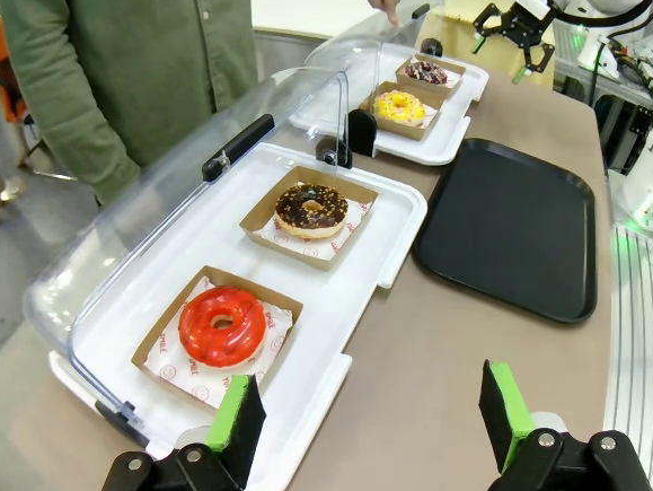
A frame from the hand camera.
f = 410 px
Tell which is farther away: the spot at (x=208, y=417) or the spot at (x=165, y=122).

the spot at (x=165, y=122)

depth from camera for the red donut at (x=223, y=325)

412mm

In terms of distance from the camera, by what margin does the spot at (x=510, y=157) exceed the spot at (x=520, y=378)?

272mm

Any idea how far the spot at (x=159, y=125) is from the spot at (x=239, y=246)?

253mm

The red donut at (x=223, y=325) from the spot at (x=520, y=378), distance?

330mm

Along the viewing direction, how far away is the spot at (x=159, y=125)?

589mm

